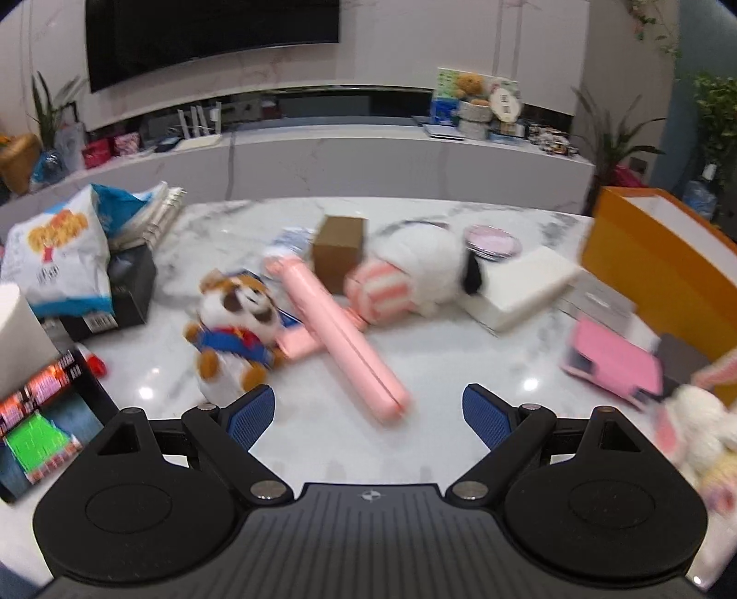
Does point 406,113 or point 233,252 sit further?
point 406,113

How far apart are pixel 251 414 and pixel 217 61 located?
1.603 metres

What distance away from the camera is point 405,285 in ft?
0.873

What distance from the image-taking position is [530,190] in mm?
1217

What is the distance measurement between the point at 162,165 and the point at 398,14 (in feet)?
3.859

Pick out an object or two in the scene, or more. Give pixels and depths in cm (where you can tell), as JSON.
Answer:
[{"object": "brown carton", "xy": [339, 250], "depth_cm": 29.3}, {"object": "black box", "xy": [124, 295], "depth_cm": 25.9}, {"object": "snack bag", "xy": [64, 258]}, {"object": "long pink case", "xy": [340, 337], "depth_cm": 24.9}, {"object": "raccoon plush", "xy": [235, 323], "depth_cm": 23.2}]

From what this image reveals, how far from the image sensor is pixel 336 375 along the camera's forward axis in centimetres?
25.2

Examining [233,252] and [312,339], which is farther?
[233,252]

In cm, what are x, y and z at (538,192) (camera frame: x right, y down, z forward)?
(67.3, -46.7, 121.8)

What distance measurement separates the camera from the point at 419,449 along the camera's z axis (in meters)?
0.210

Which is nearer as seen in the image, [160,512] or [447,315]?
[160,512]

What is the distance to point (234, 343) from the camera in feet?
0.731

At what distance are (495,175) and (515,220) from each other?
85.8 centimetres

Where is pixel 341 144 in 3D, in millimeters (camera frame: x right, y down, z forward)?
(-115, -615, 1191)

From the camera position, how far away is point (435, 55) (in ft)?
3.831

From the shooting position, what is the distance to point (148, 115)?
1179 millimetres

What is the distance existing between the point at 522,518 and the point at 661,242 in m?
0.376

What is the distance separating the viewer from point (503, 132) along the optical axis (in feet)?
3.997
